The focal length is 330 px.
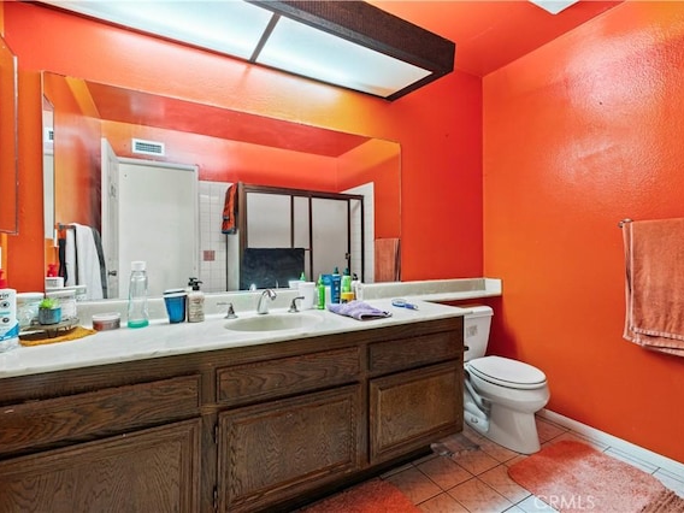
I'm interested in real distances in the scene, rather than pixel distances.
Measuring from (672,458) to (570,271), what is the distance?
998 millimetres

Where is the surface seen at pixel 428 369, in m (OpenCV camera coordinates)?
(0.42, 0.54, 1.57)

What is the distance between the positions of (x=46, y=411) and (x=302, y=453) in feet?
2.72

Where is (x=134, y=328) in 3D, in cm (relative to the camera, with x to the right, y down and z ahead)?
(-85, 29, 134)

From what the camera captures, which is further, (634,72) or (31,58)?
(634,72)

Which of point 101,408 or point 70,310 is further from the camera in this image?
point 70,310

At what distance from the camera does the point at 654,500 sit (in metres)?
1.39

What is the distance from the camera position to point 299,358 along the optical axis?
125cm

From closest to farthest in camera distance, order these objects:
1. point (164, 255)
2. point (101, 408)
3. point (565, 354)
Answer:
point (101, 408) < point (164, 255) < point (565, 354)

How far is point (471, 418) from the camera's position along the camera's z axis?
1.98 metres

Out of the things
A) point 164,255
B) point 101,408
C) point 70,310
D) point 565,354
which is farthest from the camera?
point 565,354

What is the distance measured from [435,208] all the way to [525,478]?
161 centimetres

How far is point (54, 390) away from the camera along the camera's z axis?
911mm

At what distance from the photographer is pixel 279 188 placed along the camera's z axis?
1890 millimetres

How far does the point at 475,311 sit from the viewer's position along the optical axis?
2.10m

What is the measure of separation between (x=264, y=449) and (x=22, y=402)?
726 mm

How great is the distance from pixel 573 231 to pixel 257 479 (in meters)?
2.10

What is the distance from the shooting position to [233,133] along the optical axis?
1739 millimetres

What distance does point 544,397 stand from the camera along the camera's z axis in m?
1.71

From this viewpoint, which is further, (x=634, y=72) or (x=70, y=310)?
(x=634, y=72)

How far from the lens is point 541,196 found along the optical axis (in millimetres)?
2107

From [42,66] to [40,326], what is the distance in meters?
1.05

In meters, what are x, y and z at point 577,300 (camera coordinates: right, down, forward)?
(1.42, 0.26, 1.95)
